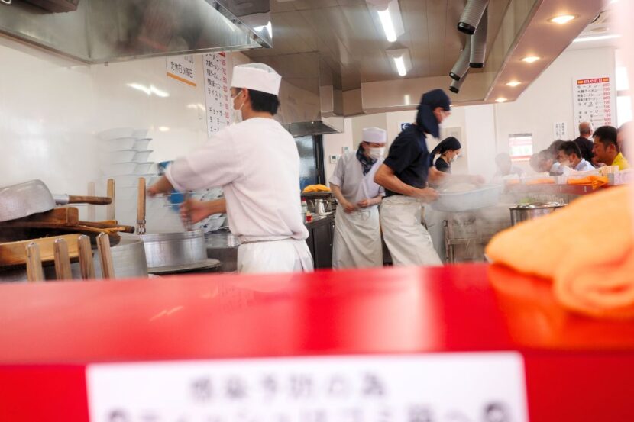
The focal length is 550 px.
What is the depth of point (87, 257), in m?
1.55
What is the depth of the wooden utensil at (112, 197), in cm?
295.9
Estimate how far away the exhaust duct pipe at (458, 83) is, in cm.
758.6
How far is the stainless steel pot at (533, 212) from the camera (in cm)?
371.5
